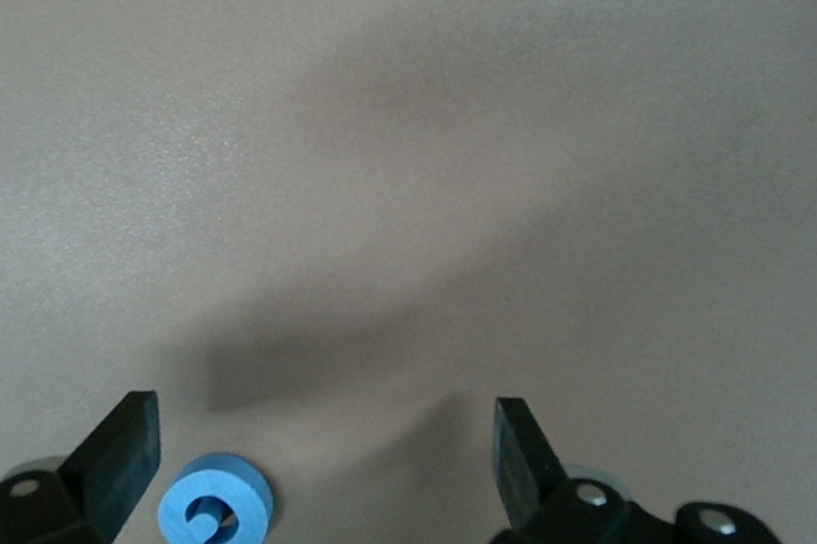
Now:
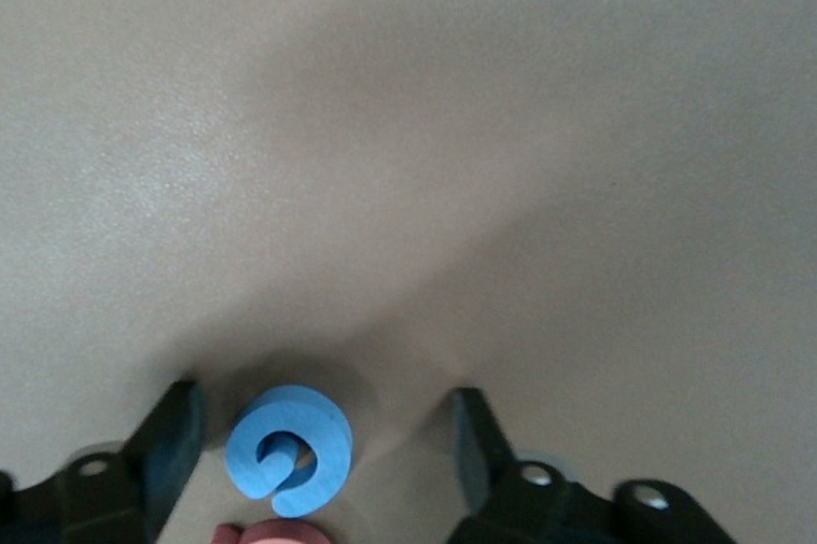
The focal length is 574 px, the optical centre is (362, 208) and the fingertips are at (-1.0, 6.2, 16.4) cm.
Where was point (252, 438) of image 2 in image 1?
[182, 500]
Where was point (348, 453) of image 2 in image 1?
[267, 516]
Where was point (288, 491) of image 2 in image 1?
out of view
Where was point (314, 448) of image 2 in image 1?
[236, 513]
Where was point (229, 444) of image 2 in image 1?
[162, 503]
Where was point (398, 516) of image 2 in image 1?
out of view
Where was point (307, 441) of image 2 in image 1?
[230, 506]
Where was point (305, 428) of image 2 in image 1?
[229, 495]
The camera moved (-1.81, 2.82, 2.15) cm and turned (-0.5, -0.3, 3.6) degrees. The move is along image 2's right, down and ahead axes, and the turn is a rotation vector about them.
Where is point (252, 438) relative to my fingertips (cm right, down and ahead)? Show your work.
In image 1: (182, 500)
Lens distortion: small
Corrected for the turn = (182, 500) rotated by (0.5, 0.3, -3.6) degrees = (204, 504)
Disparity in y = 504 - 438 = 66 px
Pixels from centre = 504 - 208 = 296 px
Depth = (focal length * move down - pixels from centre * move ahead) / disparity = (574 * 2.82 - 296 * 2.15) / 66 = (1618.68 - 636.4) / 66 = 982.28 / 66 = 14.9 cm
Right of the camera = (x - centre x) * depth / focal length = (252 - 362) * 14.9 / 574 = -2.9 cm
Down from the camera = (y - centre y) * depth / focal length = (438 - 208) * 14.9 / 574 = 6.0 cm
Offset = (right, down, depth) - fingertips = (-2.9, 6.0, 14.9) - (-1.0, 6.2, 16.4) = (-1.9, -0.2, -1.5) cm
Between the fingers? yes
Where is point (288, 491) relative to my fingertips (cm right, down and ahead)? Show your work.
In image 1: out of view, so can't triangulate
Depth by eye ~ 14.7 cm
Right of the camera = (x - centre x) * depth / focal length = (288 - 362) * 14.7 / 574 = -1.9 cm
Down from the camera = (y - centre y) * depth / focal length = (491 - 208) * 14.7 / 574 = 7.2 cm
Offset = (right, down, depth) - fingertips = (-1.9, 7.2, 14.7) - (-1.0, 6.2, 16.4) = (-0.9, 1.0, -1.7) cm
Between the fingers? yes
